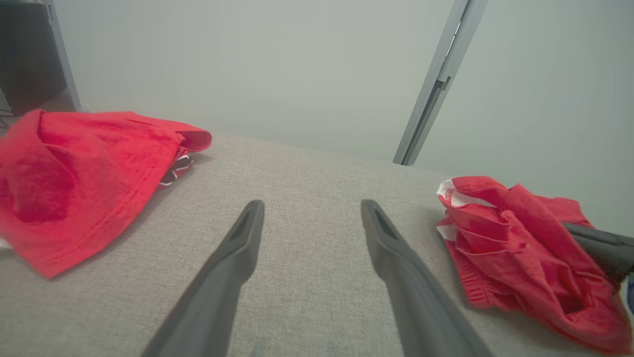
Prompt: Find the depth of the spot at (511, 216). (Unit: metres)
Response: 0.21 m

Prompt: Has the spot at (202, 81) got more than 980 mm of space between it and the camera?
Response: no

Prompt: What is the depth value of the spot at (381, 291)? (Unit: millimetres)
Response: 200 mm

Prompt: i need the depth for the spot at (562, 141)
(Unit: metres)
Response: 0.69 m

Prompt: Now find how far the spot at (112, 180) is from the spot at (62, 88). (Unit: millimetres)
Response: 794 mm

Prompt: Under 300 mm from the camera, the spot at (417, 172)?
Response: no

